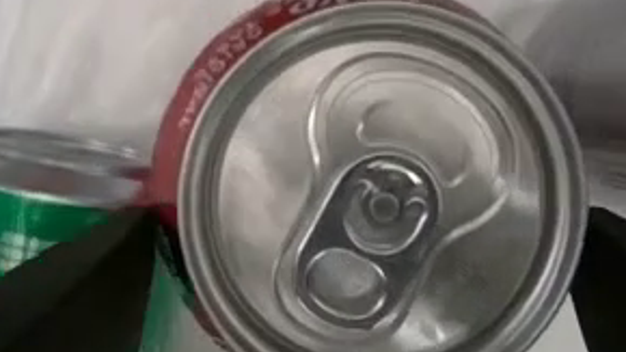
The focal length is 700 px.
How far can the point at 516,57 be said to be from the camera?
0.306ft

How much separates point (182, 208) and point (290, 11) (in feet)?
0.097

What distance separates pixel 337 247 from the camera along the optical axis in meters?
0.095

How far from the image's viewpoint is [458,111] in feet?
0.312

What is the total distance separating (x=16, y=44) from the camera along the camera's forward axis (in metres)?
0.197

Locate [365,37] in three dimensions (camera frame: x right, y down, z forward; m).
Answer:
(0.007, -0.018, 0.092)

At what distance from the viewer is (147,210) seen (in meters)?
0.103

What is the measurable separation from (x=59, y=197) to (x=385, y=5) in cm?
8.2

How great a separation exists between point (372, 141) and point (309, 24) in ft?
0.058

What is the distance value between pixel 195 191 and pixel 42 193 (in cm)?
6.2

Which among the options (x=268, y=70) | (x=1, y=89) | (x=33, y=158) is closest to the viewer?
(x=268, y=70)

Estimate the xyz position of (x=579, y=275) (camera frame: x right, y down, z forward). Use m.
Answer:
(0.037, 0.014, 0.101)

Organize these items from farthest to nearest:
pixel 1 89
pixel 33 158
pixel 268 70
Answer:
pixel 1 89 > pixel 33 158 > pixel 268 70

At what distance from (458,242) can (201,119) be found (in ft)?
0.125

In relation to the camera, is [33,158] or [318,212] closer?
[318,212]

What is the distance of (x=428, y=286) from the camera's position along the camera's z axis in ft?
0.314

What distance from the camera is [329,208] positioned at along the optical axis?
9.4 cm

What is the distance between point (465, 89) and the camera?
0.311 feet

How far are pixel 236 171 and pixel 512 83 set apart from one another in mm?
39

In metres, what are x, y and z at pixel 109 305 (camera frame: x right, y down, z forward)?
(-0.026, 0.016, 0.088)

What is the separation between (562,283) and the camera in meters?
0.096

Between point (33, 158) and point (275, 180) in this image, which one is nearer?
point (275, 180)

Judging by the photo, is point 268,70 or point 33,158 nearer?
point 268,70
